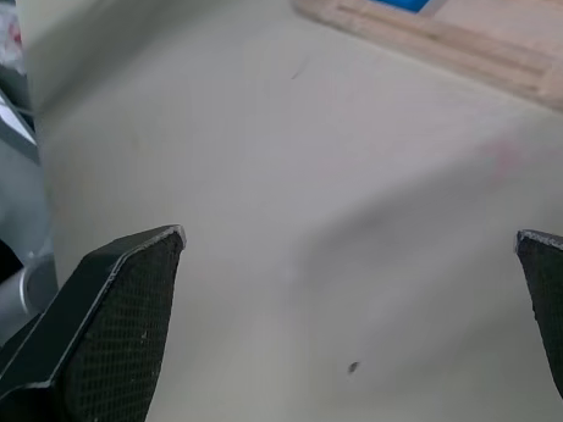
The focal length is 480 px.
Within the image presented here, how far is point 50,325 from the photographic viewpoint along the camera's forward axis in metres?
0.064

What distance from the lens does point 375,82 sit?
0.679 ft

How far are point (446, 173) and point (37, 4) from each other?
0.332 meters

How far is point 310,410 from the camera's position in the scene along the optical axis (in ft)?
0.492

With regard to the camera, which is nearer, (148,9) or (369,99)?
(369,99)

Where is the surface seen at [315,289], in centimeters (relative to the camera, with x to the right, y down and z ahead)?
(1.2, 2.8, 17.3)

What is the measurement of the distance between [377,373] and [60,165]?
7.96 inches

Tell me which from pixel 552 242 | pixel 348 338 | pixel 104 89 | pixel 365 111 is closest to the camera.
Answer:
pixel 552 242

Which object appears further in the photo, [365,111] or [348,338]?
[365,111]

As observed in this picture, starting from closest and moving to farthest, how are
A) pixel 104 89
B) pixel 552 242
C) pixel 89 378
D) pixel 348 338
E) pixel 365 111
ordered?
pixel 89 378
pixel 552 242
pixel 348 338
pixel 365 111
pixel 104 89

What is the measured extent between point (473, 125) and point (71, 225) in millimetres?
189

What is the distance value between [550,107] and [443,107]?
0.039 meters

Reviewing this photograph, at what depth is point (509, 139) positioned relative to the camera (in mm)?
169

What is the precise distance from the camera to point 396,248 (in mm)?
168

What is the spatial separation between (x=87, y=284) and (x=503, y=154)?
0.147m

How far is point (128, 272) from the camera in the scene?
0.248 ft

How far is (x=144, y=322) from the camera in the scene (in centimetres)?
8.1

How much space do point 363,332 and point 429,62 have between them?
0.116 m

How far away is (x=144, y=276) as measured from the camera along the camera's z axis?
8.2cm

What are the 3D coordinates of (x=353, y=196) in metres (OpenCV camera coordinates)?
(0.028, -0.005, 0.185)

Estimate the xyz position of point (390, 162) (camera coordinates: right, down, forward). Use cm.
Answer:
(4.2, -1.9, 18.5)

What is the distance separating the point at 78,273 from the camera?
74 millimetres

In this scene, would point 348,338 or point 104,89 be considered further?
point 104,89
